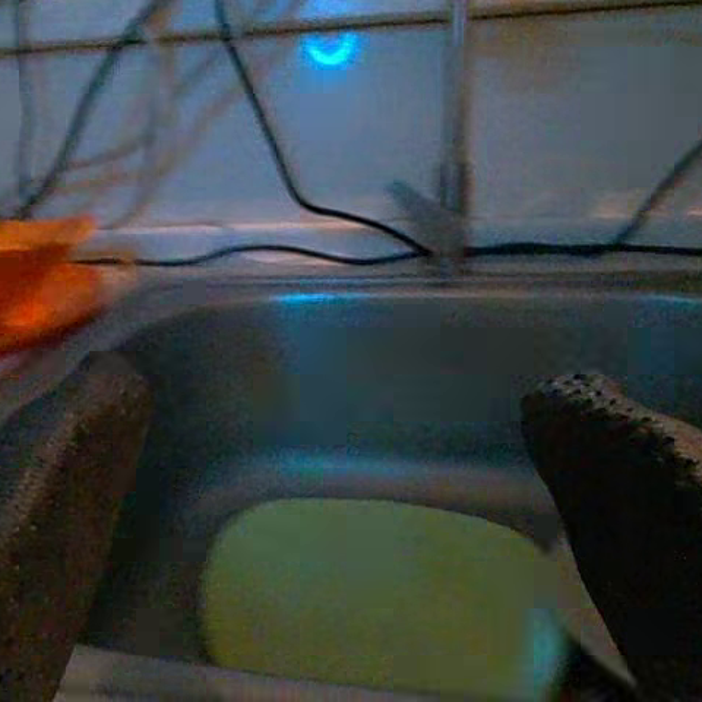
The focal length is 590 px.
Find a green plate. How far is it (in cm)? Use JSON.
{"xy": [364, 591], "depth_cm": 37.0}
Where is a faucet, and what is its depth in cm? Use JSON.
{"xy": [457, 132], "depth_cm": 46.2}
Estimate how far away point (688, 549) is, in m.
0.07
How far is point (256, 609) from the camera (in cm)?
36.0
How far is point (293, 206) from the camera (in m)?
0.53
